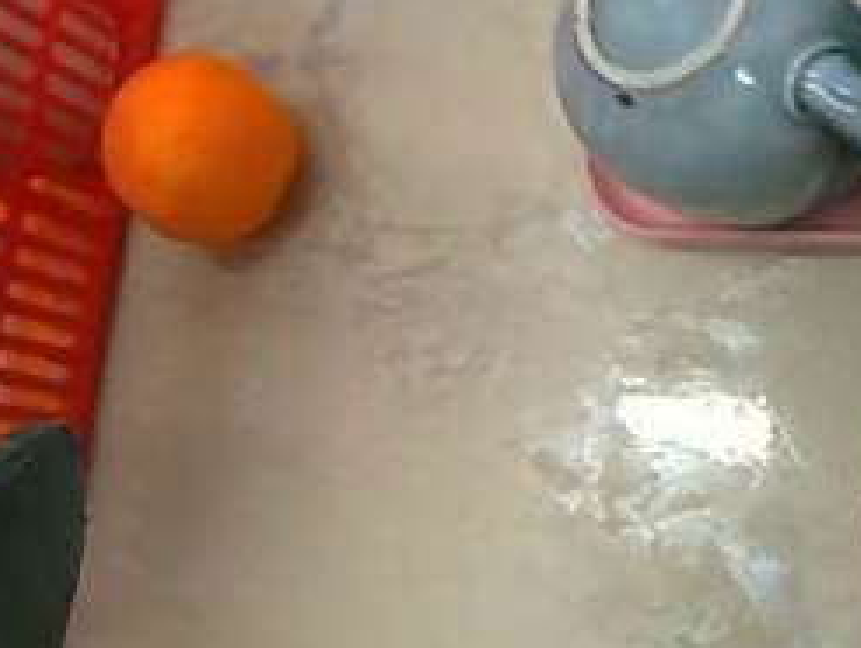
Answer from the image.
### Would cropping away the right half of the photo leave the orange at pixel (197, 141) in it?
yes

### Suppose a robot drags the orange at pixel (197, 141) a little to the right. Relative to the image, is that away from the centre or toward the centre?
toward the centre

